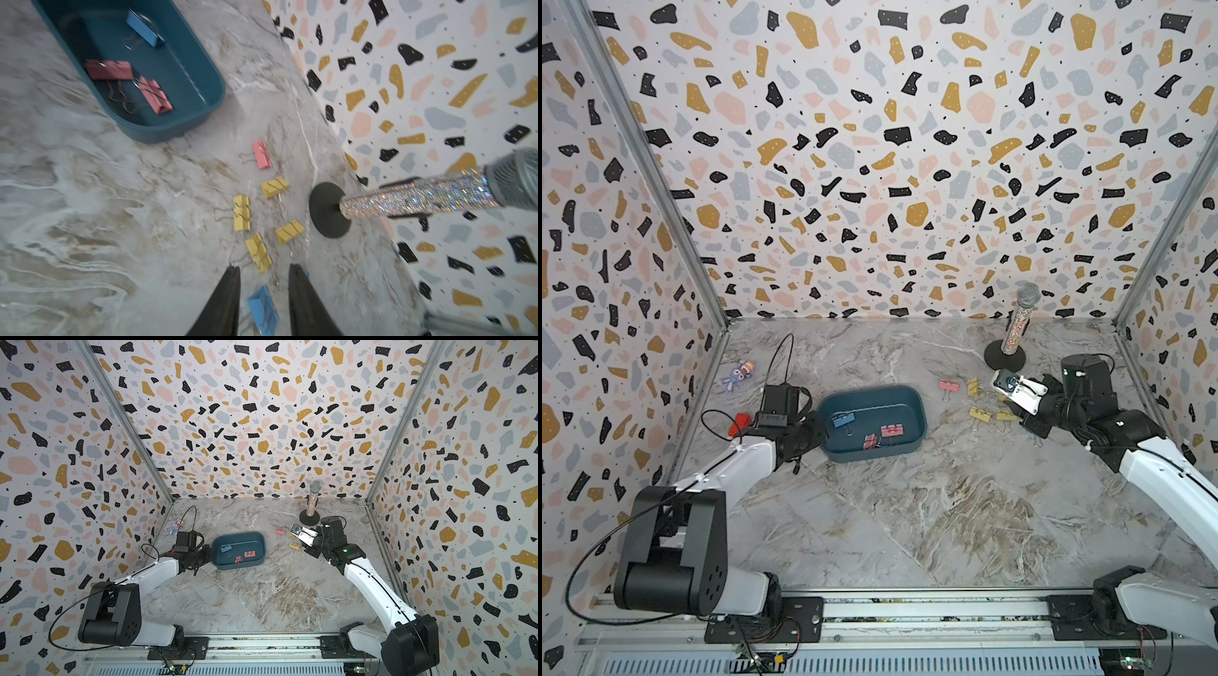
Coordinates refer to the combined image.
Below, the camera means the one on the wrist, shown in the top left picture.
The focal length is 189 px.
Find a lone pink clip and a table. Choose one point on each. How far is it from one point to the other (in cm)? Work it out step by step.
Lone pink clip: at (261, 153), depth ~ 35.6 cm
Table: at (87, 232), depth ~ 22.1 cm
Gap in the image plane ~ 22.4 cm
Depth gap = 35.6 - 22.1 = 13.5 cm
Straight-line distance = sqrt(gap in the image plane**2 + depth gap**2) = sqrt(22.4**2 + 13.5**2) = 26.2 cm
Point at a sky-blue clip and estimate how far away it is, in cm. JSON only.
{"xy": [261, 308], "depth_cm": 26.6}
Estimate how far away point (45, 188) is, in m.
0.215
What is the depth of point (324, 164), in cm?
45.4
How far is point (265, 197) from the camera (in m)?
0.347
